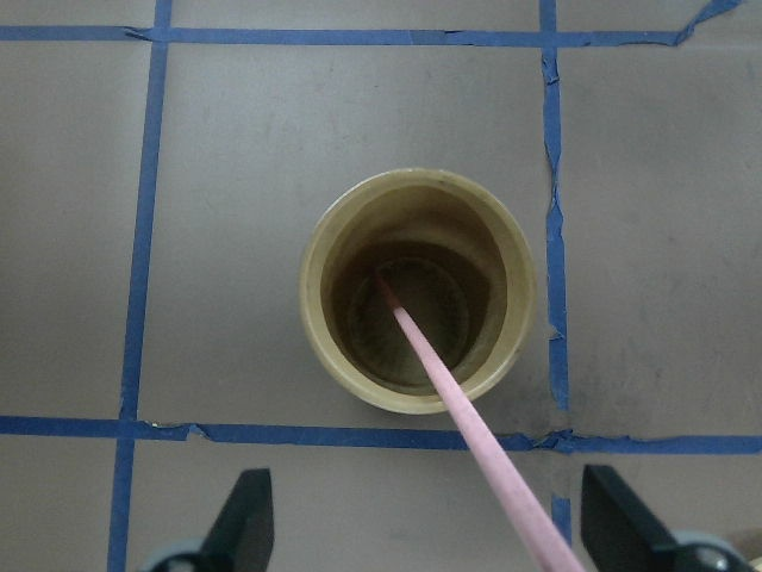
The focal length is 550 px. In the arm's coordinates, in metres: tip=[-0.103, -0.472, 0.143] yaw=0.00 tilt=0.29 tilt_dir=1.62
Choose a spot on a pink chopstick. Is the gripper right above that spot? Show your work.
Pink chopstick: at (541, 536)
Spot straight below the gripper: (411, 443)
Offset right in the picture ≈ 0.022 m
Offset up in the picture ≈ -0.003 m
Picture right, in the arm's axes = (cos(yaw), sin(yaw)) = (cos(0.00), sin(0.00)) = (1.000, 0.000)
Picture up, in the arm's axes = (-sin(yaw), cos(yaw)) = (0.000, 1.000)
Move = offset right * picture right + offset up * picture up = 0.022 * (1.000, 0.000) + (-0.003) * (0.000, 1.000) = (0.022, -0.003) m
New position = tip + move = (-0.103, -0.472) + (0.022, -0.003) = (-0.081, -0.475) m
Length of the move = sqrt(0.022^2 + (-0.003)^2) = 0.022 m
Lined up (within 0.02 m)? 0.022 >= 0.02, so no
